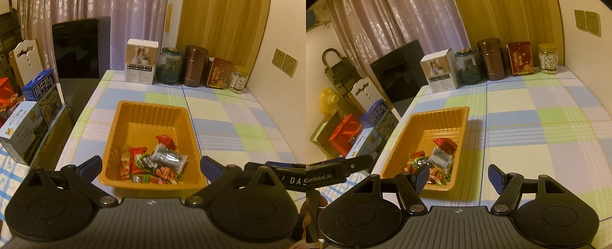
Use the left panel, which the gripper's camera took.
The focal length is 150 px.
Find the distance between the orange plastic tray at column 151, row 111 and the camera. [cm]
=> 46.0 centimetres.
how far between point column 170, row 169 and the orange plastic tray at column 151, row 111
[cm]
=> 19.2 centimetres.
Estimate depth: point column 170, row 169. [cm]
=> 34.0 centimetres.
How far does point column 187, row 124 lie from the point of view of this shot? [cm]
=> 41.7 centimetres.
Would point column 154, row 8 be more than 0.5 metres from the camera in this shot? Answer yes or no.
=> Yes.
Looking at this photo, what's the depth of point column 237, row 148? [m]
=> 0.445 metres.
